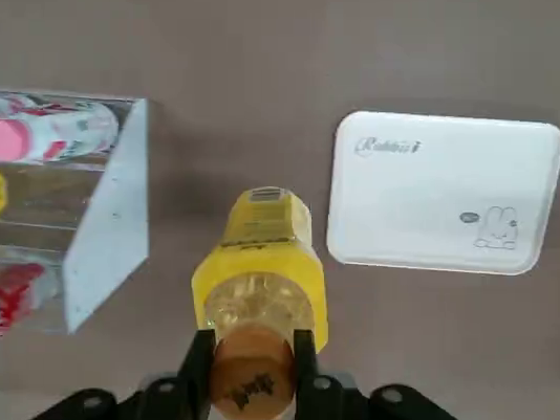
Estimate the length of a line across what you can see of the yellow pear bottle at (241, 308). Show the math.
Actual size ≈ 5.8 cm
Edge pixels: (196, 317), (324, 293)
Apparent size = √((324 − 196)² + (317 − 293)²) = 130 px
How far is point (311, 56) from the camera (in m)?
0.539
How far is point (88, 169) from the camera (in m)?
0.502
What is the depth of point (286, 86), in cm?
55.1
